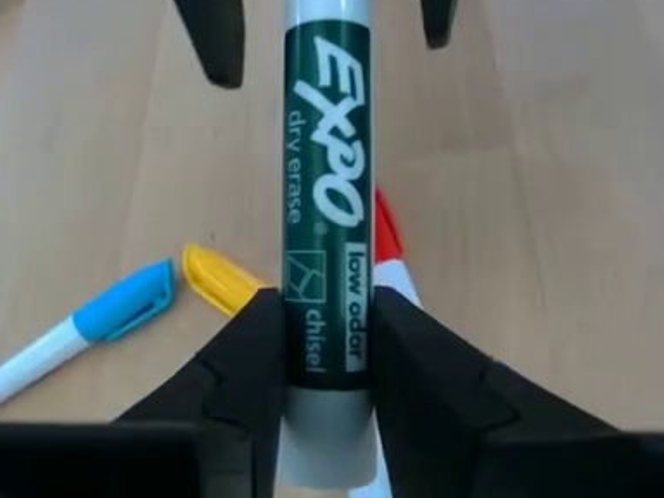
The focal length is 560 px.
How big is the blue cap seen at [137, 300] along its longest side? No need to be exact.
Answer: The true length of the blue cap seen at [137, 300], not its pixel size, is 4 cm.
Which is nearer to the camera, would you say: the blue cap seen at [137, 300] or the green marker seen at [329, 452]?
Answer: Depth-wise, of the blue cap seen at [137, 300] and the green marker seen at [329, 452], the nearer is the green marker.
